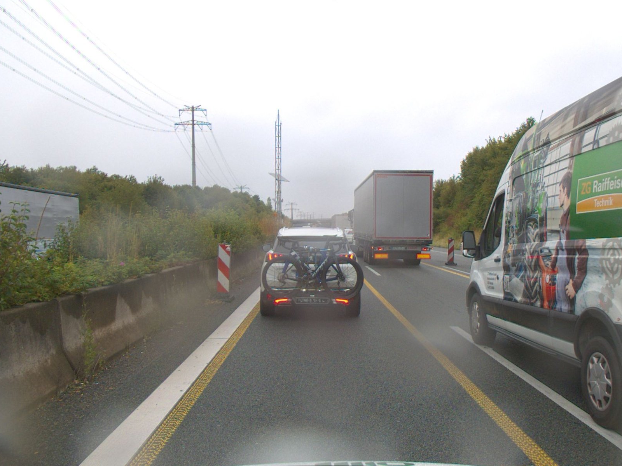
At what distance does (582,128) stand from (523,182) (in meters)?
1.51

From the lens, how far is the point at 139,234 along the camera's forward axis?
1291cm

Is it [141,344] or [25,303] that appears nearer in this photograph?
[25,303]

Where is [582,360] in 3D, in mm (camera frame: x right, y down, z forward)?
(2391, 1073, 5471)

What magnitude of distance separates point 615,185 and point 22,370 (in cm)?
503

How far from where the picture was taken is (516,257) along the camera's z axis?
7.11 metres

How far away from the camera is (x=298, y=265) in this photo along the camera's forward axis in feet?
32.9

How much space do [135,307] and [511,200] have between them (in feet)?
17.1

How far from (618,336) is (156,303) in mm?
6895

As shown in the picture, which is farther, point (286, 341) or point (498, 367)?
point (286, 341)

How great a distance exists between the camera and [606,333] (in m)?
5.00

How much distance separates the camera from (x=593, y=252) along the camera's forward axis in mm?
5156

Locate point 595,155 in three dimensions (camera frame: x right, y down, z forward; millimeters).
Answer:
(2419, -628, 5261)

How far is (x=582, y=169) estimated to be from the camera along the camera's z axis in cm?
546

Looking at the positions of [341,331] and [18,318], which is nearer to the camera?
[18,318]

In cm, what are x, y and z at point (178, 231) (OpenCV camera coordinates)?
(-293, -3, 1401)

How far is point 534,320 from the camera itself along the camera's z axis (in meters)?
6.36

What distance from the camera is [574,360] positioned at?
561 cm

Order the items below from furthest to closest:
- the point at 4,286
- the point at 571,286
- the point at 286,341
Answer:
the point at 286,341, the point at 571,286, the point at 4,286

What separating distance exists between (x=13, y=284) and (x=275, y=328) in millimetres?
5092

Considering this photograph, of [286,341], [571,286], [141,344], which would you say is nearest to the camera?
[571,286]

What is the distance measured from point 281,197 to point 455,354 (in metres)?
53.6

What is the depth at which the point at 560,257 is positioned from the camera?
19.1 feet
